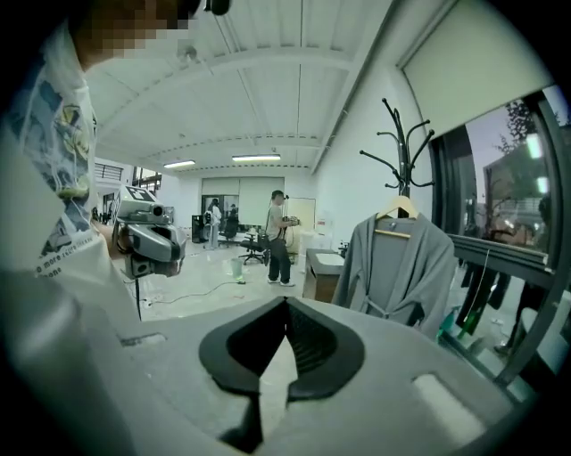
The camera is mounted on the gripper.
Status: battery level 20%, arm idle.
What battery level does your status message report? 20%
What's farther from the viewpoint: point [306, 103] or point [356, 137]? Point [306, 103].
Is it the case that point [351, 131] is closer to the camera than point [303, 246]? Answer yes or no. Yes.
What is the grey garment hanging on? It is on a wooden hanger on the black coat rack.
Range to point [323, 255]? About 152 cm.
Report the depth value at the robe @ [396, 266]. About 41 cm.
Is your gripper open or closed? The black fingers are touching or nearly touching at their tips, so the gripper looks closed.
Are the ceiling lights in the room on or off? They are on.
